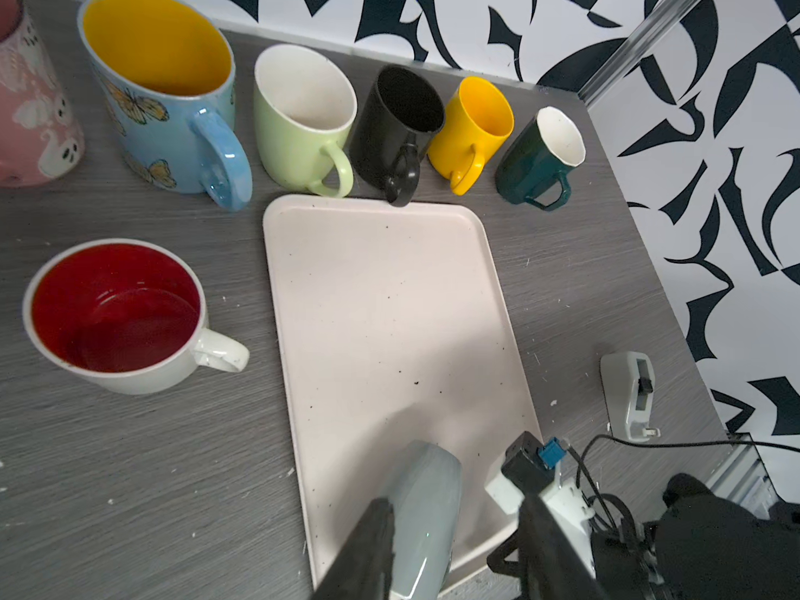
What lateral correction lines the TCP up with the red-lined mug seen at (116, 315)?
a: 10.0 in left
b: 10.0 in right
a

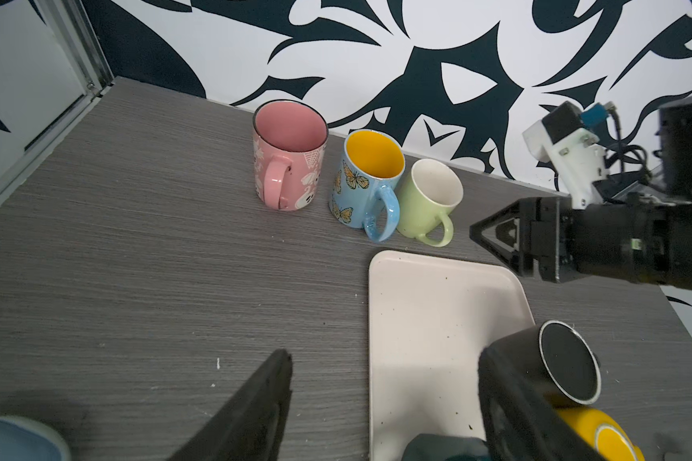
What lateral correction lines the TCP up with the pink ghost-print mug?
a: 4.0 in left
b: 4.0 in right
a

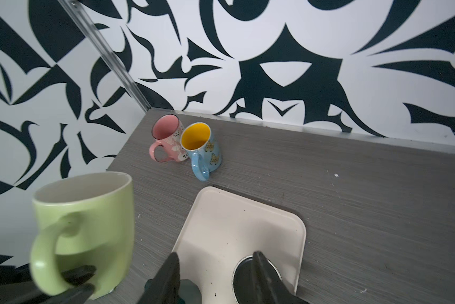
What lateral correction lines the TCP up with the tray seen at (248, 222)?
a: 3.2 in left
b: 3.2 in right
b

